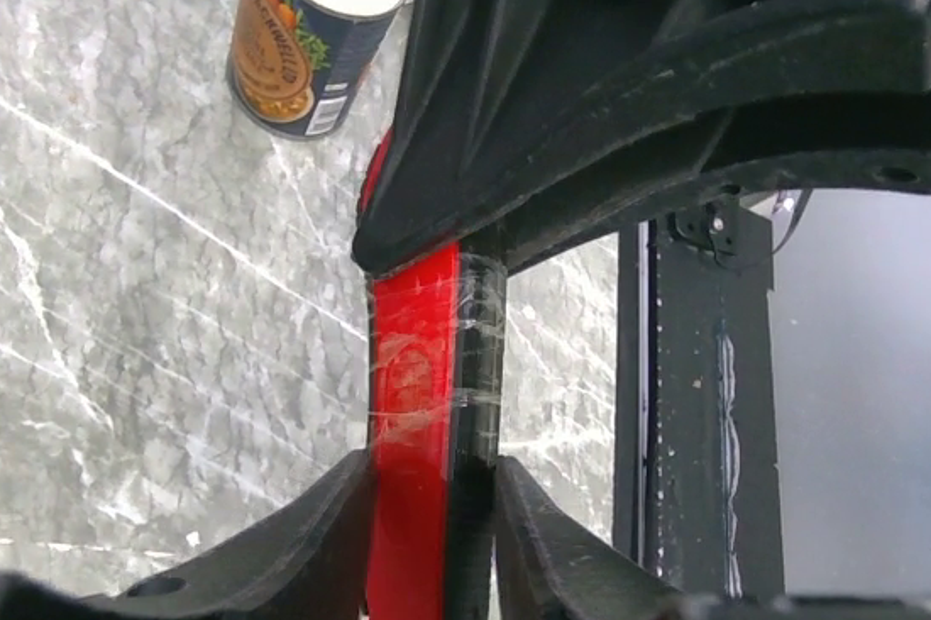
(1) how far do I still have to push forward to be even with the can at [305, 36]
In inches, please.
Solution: 9.5 inches.
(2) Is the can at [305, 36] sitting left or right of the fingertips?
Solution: Left.
